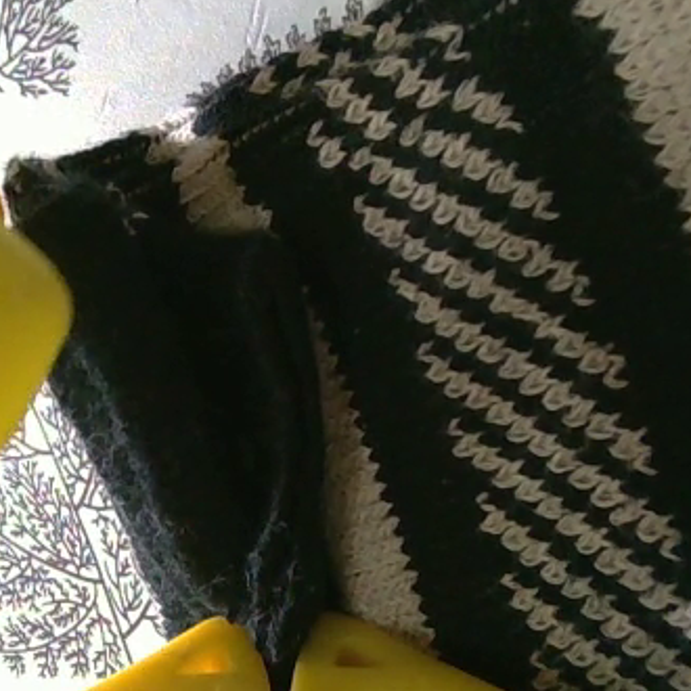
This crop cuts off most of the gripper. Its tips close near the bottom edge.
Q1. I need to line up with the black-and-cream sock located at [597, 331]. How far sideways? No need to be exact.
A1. 0.03 metres to the right

